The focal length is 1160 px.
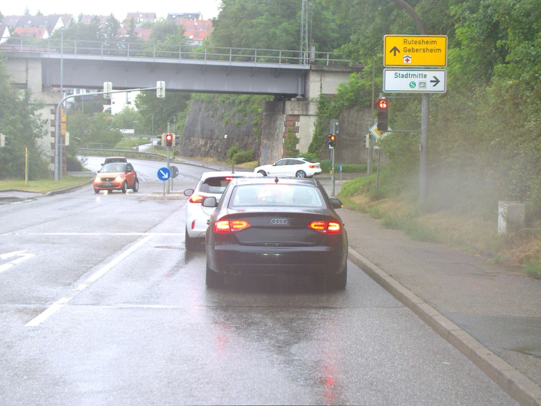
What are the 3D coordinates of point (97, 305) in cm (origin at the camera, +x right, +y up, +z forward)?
(-180, -106, 1208)

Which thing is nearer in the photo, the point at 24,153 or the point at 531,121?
the point at 531,121

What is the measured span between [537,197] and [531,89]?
2365mm

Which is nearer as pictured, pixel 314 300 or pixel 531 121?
pixel 314 300

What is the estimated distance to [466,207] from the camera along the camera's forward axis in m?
27.2

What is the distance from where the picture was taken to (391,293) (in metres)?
13.3

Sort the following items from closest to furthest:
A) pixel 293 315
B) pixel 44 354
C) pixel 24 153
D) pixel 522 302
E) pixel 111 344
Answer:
pixel 44 354 < pixel 111 344 < pixel 293 315 < pixel 522 302 < pixel 24 153

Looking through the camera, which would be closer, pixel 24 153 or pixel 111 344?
pixel 111 344

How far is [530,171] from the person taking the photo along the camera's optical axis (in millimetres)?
20757

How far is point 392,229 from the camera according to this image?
24697 mm

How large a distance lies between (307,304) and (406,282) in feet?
3.93

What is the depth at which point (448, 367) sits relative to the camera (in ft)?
28.2

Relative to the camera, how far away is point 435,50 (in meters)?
29.2

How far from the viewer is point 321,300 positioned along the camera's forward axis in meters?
13.5

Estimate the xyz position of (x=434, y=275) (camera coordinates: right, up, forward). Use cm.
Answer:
(207, -91, 1463)

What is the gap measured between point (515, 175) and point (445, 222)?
354 centimetres

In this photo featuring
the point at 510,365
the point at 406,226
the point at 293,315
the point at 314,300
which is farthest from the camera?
the point at 406,226

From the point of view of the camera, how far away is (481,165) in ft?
87.4

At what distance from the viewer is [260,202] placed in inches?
545

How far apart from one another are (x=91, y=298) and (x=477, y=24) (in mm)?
21597

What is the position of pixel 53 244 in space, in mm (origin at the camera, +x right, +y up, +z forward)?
(-3850, -723, 20539)

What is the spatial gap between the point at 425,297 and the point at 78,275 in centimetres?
496

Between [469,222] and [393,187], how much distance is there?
15.9 metres
